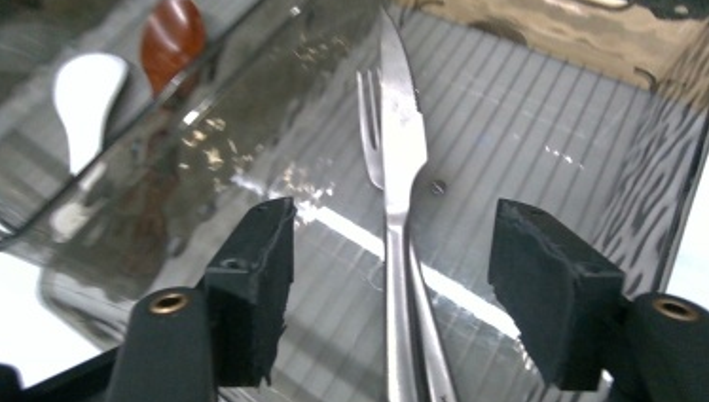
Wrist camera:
Okay, the spot at (512, 95) versus the knife at (402, 141): which one's closer to the camera?
The knife at (402, 141).
Report the point-to-point distance between the spot at (243, 65) and the fork at (364, 103).
78 mm.
Would you say the spot at (243, 65) or the fork at (364, 103) is farther from the camera?
The fork at (364, 103).
Tell me the distance from the viewpoint to the spot at (158, 105).
149 mm.
Quick one: depth of the spot at (584, 8)?
219 mm.
